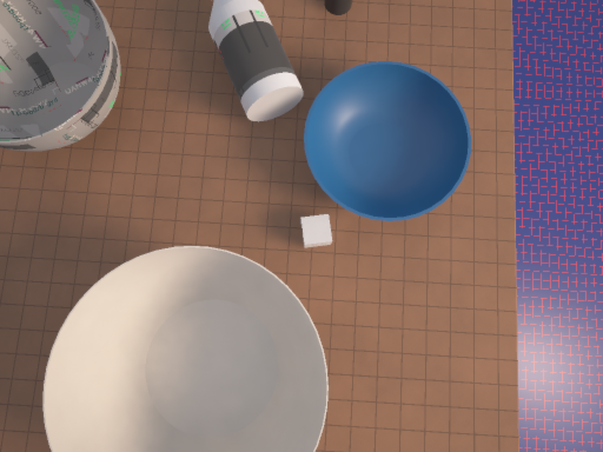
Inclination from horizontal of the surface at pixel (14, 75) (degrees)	47
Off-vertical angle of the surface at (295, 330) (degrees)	26
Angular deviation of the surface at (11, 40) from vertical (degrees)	32
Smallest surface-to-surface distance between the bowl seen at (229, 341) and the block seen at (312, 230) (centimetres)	6
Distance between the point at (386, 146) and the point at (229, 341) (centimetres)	25
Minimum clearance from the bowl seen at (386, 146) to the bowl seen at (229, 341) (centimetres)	9
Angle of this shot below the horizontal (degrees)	81
